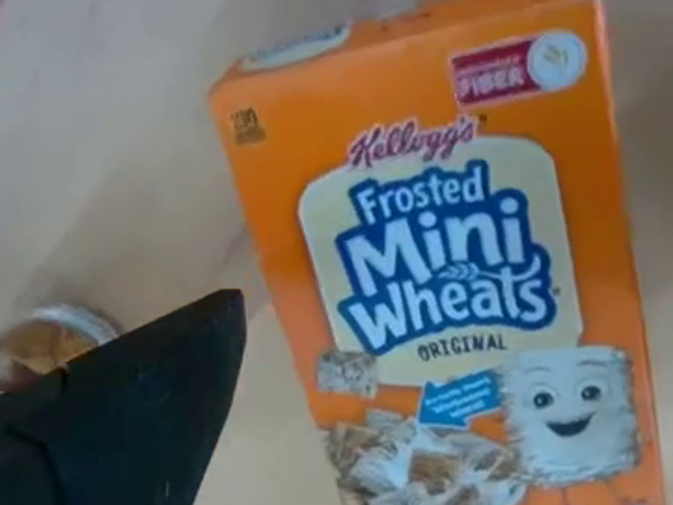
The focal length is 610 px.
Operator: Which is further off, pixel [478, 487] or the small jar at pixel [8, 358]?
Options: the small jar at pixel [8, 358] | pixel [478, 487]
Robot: the small jar at pixel [8, 358]
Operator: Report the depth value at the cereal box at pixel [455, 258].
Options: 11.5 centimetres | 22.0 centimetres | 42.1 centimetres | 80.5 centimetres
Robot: 11.5 centimetres
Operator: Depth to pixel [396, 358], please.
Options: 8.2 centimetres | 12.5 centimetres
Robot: 12.5 centimetres
